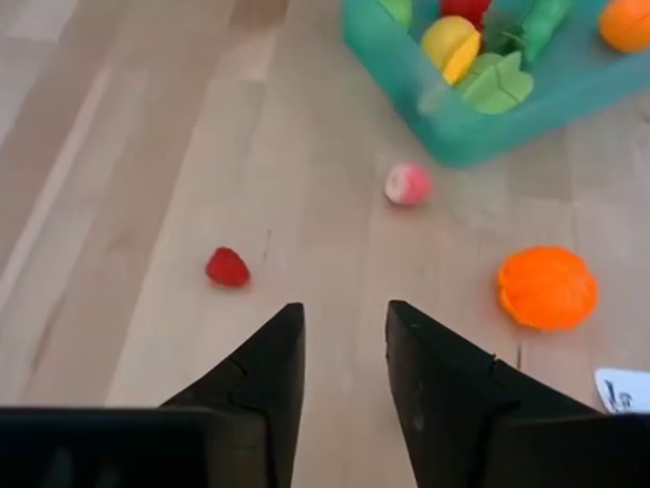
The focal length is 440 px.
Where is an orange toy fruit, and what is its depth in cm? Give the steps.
Location: (549, 289)
Edges: (547, 247), (547, 330)
Apparent size = 330 - 247 = 83 px
Real size ≈ 5.0 cm
Depth = focal length · real size / apparent size = 440 · 5.0 / 83 = 26.5 cm
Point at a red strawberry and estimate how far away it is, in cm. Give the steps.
Location: (226, 266)
Edges: (213, 256), (242, 285)
Apparent size = √((242 - 213)² + (285 - 256)²) = 41 px
Real size ≈ 2.5 cm
Depth = focal length · real size / apparent size = 440 · 2.5 / 41 = 26.8 cm
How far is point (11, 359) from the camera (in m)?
0.249
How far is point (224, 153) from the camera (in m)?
0.322
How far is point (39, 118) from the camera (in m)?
0.332
